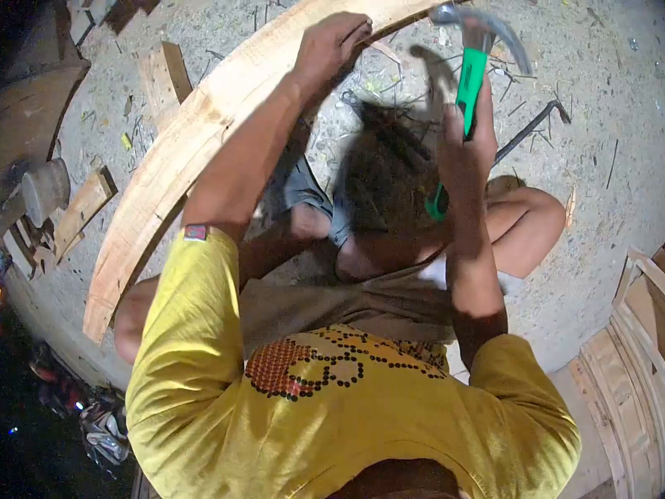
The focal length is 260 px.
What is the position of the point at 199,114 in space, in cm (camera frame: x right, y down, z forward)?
(-24.9, -24.3, 37.3)

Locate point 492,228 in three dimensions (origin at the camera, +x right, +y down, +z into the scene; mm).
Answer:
(277, -37, 379)

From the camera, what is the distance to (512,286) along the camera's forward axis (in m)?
0.699

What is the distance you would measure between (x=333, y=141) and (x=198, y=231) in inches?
14.24

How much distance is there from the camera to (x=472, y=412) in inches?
7.14

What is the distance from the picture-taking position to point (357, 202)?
486 millimetres

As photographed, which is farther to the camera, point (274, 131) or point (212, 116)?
point (212, 116)

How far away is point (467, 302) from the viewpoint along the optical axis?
12.95 inches

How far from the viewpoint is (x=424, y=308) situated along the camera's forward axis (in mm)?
423

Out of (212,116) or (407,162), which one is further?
(407,162)

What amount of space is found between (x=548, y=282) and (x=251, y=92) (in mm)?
1055

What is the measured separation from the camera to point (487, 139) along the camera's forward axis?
230mm

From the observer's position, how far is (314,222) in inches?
19.45

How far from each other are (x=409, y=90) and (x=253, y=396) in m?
0.557

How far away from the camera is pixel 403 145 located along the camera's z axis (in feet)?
1.597

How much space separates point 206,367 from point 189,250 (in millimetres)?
108

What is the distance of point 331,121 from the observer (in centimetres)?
47.3

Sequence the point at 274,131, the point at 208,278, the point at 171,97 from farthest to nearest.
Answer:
the point at 171,97 → the point at 274,131 → the point at 208,278

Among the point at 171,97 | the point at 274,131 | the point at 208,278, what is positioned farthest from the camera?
the point at 171,97

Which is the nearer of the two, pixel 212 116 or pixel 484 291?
pixel 484 291

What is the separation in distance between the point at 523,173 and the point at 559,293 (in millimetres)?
612

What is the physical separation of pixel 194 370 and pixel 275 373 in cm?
8.4

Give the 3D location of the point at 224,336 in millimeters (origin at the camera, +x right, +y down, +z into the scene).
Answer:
(-99, 78, 206)
